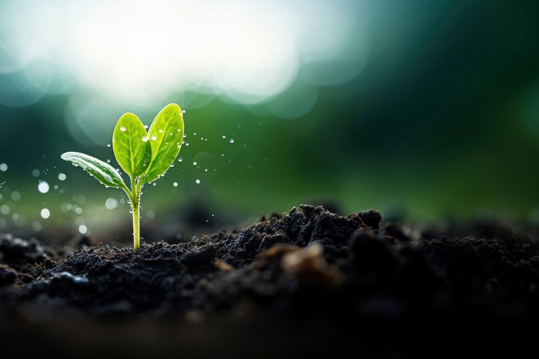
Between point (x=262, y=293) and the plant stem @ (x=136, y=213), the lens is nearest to point (x=262, y=293).
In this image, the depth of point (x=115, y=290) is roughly 15.7 cm.
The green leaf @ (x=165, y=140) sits 20.2 cm from the camera.
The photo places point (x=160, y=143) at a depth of 20.2 cm.
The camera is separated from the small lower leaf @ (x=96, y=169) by 19.1 cm.
